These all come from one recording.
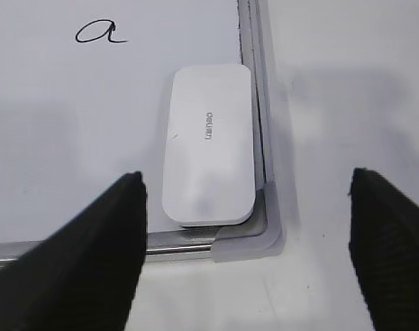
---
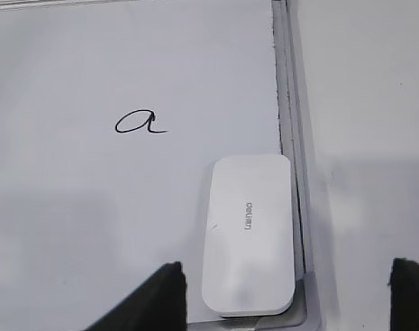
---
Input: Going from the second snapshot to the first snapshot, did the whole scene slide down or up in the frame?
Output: Up.
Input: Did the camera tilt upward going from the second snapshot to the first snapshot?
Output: No.
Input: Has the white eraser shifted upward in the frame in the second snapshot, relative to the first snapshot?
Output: No.
